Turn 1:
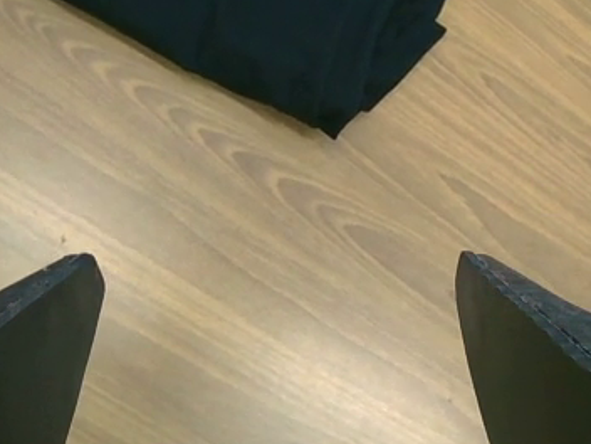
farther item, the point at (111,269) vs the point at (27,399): the point at (111,269)
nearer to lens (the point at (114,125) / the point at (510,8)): the point at (114,125)
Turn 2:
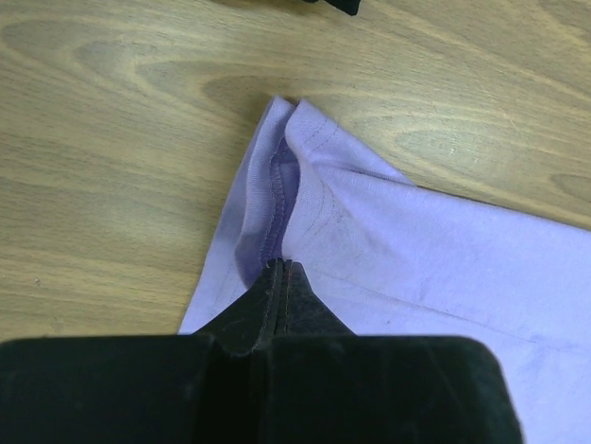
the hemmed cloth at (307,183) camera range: 17.3 centimeters
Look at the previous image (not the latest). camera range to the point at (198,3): 41.6 centimeters
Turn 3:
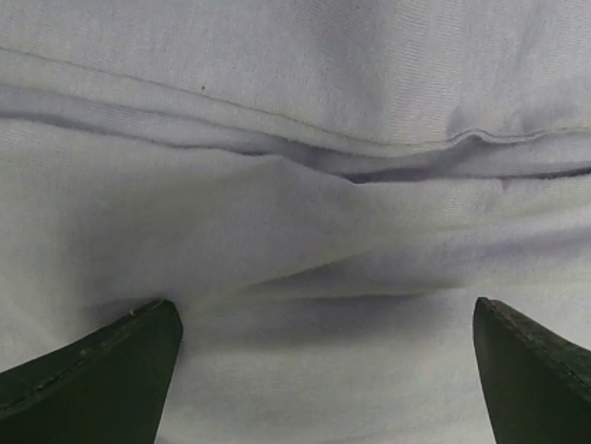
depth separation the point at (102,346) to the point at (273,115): 2.9 centimeters
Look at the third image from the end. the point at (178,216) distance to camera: 42.6 centimeters
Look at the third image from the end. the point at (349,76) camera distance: 42.9 centimeters
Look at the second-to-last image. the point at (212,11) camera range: 15.2 centimeters
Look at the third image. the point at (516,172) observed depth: 15.2 centimeters
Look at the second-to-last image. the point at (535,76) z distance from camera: 18.0 centimeters
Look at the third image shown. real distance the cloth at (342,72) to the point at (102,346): 8.3 centimeters
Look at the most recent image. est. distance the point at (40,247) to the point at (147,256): 2.6 centimeters
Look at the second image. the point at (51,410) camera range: 3.0 centimeters
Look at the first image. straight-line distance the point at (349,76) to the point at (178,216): 14.4 centimeters
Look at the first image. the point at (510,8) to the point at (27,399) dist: 52.1 centimeters
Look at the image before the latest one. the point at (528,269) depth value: 21.4 centimeters
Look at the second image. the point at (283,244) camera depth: 18.0 centimeters
